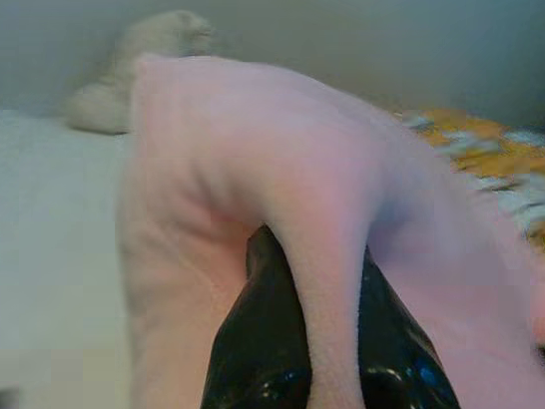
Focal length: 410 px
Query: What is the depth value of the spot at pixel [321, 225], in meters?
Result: 0.069 m
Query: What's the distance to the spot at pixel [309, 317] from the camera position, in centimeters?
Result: 6.1 cm
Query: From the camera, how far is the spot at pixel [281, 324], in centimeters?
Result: 6.1 cm
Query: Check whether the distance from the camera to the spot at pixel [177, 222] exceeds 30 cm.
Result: no
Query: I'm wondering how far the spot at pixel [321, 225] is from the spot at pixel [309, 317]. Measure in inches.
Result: 0.6 in
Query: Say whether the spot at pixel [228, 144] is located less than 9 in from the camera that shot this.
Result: yes
